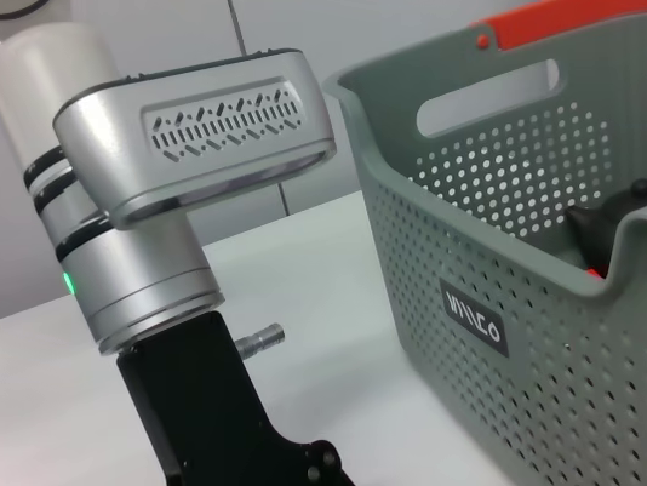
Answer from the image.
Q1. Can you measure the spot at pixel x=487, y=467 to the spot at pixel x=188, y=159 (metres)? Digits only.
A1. 0.241

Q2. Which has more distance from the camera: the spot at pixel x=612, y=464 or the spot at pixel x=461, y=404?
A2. spot at pixel x=461, y=404

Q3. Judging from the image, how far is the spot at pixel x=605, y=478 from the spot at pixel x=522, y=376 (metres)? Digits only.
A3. 0.050

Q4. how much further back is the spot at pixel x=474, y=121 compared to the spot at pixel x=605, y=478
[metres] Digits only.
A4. 0.221

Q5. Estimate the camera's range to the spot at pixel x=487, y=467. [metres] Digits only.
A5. 0.394

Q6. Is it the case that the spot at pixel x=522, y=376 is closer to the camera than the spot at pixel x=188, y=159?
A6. No

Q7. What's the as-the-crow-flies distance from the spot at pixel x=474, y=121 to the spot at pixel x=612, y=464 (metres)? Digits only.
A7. 0.283

